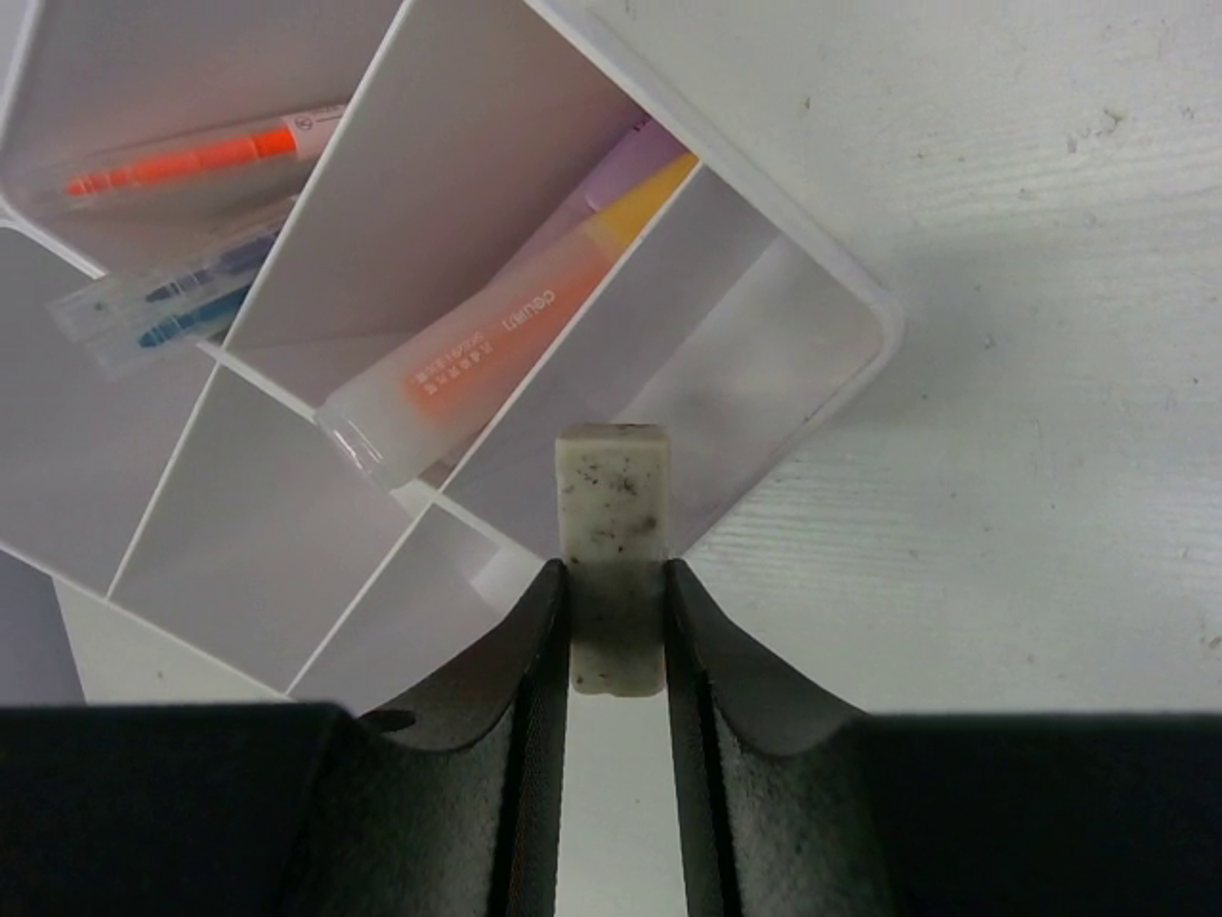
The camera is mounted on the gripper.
* **Distance (the speckled white eraser near (613, 469), the orange highlighter near (426, 396)):** 2 in
* **the orange highlighter near (426, 396) z-depth:** 6 in
